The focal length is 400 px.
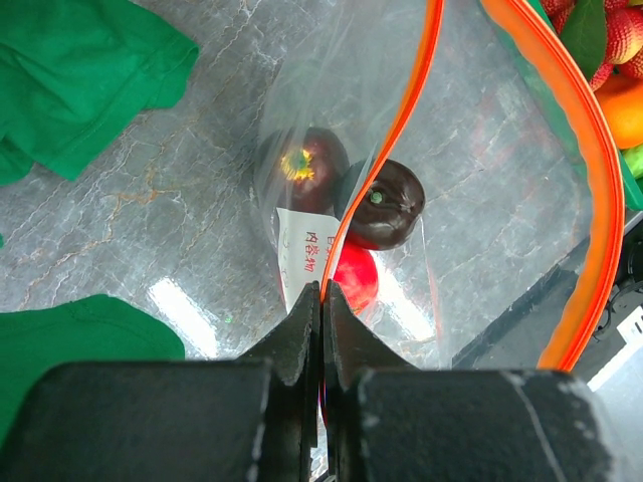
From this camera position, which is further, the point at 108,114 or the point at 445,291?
the point at 445,291

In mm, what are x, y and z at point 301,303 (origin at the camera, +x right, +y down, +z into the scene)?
(-8, 19, 122)

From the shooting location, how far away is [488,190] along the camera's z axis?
394 millimetres

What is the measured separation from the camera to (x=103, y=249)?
319 millimetres

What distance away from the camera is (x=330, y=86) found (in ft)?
1.158

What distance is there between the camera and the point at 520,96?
15.62 inches

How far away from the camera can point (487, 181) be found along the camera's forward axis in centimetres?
39.4

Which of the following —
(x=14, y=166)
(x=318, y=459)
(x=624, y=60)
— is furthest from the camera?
(x=624, y=60)

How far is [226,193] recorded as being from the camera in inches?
13.32

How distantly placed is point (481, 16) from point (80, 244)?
1.378 feet

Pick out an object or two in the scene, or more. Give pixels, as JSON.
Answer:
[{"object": "red apple", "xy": [354, 276]}]

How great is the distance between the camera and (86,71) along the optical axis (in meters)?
0.281

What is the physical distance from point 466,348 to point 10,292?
0.408 meters

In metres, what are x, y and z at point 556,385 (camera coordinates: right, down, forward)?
(0.019, 0.012, 0.033)

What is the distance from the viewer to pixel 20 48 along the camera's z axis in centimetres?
26.7

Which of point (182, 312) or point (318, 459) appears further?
point (182, 312)

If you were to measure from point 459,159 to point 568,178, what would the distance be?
0.130 metres

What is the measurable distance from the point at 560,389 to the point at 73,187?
14.21 inches
